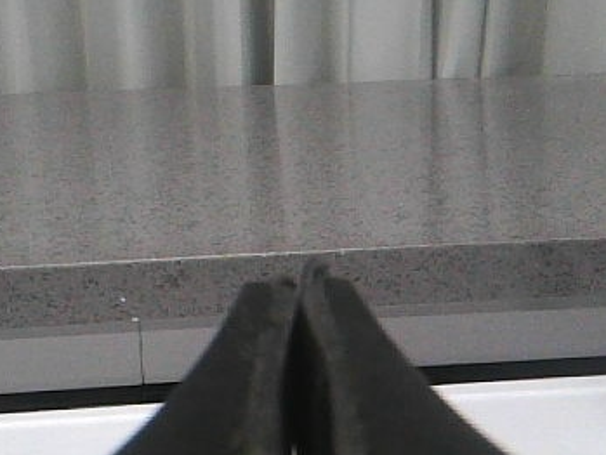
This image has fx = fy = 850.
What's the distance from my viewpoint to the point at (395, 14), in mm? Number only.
1113
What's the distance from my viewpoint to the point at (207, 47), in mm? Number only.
1132
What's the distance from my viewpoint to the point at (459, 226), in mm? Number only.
562
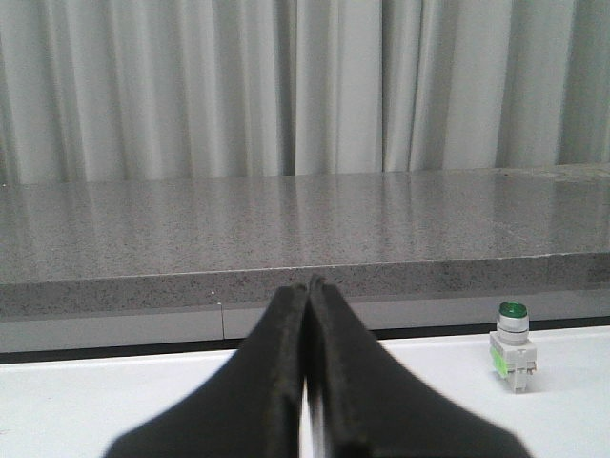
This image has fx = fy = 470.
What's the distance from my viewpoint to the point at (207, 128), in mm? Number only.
1117
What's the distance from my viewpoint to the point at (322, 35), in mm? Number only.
1090
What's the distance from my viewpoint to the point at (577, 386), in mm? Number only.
449
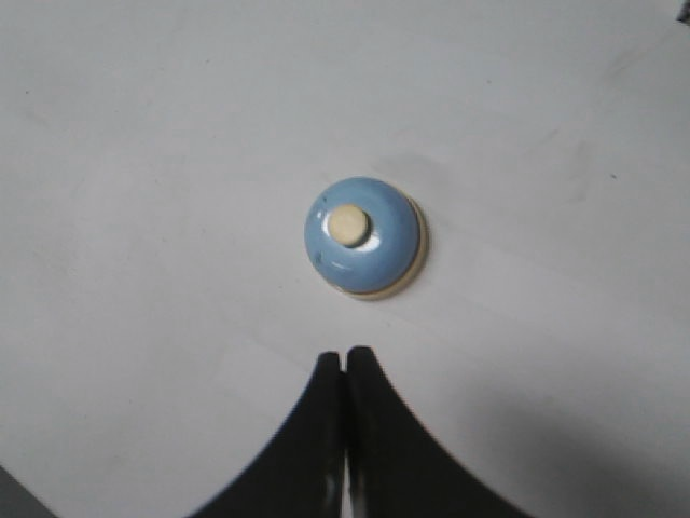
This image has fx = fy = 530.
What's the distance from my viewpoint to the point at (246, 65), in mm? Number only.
337
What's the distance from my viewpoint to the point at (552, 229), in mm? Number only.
268
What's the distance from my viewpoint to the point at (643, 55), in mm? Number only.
272
